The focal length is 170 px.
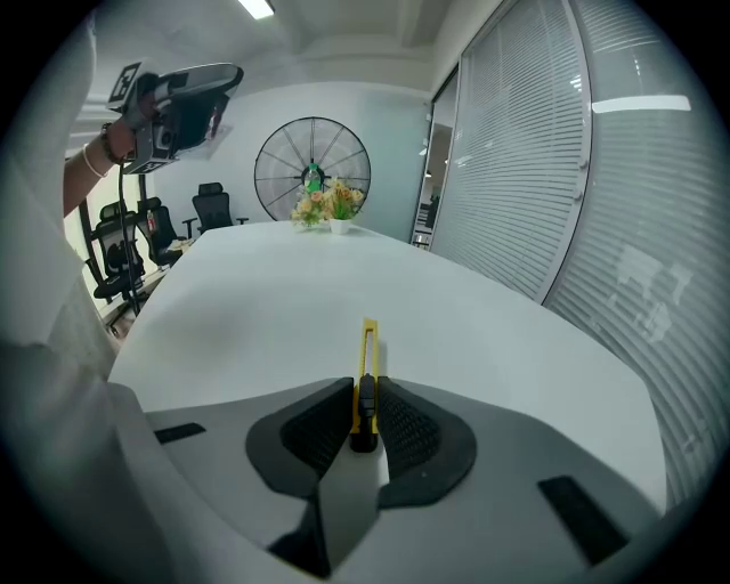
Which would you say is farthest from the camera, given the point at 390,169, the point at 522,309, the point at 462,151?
the point at 390,169

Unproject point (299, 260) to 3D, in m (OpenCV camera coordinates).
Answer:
(-0.135, -0.060, 0.320)

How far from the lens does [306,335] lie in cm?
15.5

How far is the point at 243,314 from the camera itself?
0.17 m

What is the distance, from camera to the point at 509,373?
0.13 metres

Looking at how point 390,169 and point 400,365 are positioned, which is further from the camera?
point 390,169

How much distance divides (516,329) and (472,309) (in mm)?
68

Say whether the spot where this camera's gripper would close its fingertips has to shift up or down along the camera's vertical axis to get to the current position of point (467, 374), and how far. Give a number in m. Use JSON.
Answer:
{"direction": "down", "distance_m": 0.020}

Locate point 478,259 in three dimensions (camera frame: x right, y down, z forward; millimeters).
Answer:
(566, -164, 790)

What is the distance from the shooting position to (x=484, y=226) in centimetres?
74.6

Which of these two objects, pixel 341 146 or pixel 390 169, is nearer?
pixel 341 146

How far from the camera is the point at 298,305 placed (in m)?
0.20

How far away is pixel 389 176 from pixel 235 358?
7.811ft

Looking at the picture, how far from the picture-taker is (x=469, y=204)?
874 mm

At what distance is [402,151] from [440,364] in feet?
8.01

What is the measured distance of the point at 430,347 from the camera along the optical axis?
158 mm

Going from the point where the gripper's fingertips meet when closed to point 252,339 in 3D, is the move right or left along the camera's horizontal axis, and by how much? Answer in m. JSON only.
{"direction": "left", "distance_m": 0.101}

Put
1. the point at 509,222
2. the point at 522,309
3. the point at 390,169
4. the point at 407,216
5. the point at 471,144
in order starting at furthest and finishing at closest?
the point at 407,216, the point at 390,169, the point at 471,144, the point at 509,222, the point at 522,309

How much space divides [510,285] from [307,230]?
0.81 m

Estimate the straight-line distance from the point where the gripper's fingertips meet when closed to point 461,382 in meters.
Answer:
0.09

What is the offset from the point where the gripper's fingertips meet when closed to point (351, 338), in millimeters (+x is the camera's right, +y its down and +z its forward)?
(-9, -8, 53)

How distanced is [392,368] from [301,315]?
0.364ft

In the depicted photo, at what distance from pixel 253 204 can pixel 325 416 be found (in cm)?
297.2

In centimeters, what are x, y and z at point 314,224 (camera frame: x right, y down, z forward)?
(-19.5, -24.2, 58.0)

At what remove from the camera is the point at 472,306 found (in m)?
0.23

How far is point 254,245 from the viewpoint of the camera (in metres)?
0.39

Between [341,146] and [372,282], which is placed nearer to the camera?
[372,282]
